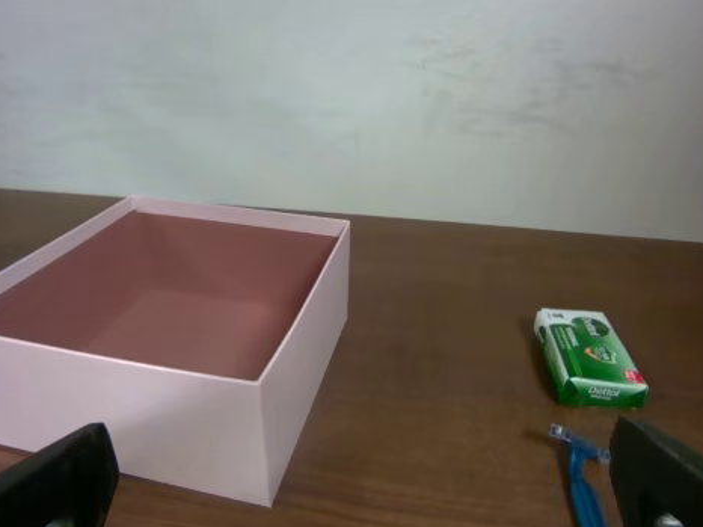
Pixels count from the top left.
The side-to-side move that centers the gripper on the green packet at (598, 378) is 0.168 m right.
